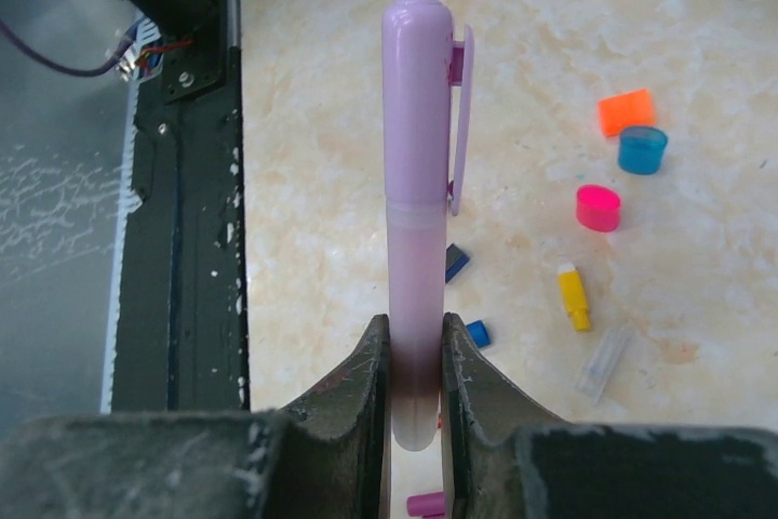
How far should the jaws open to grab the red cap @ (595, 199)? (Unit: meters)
0.024m or so.
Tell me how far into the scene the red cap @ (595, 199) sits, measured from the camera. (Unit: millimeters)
It's 270mm away.
